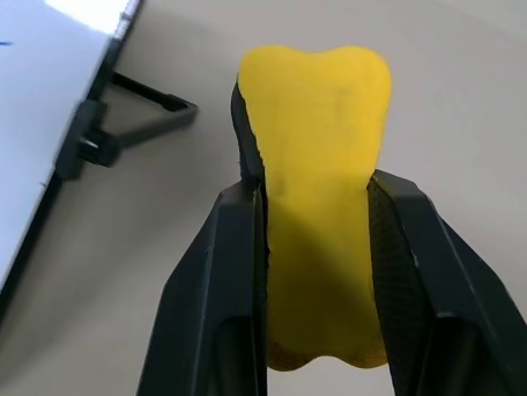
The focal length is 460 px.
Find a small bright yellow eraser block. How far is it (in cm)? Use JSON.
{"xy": [316, 105], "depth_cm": 10.0}
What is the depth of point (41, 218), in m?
0.205
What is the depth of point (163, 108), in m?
0.279
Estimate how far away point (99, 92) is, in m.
0.201
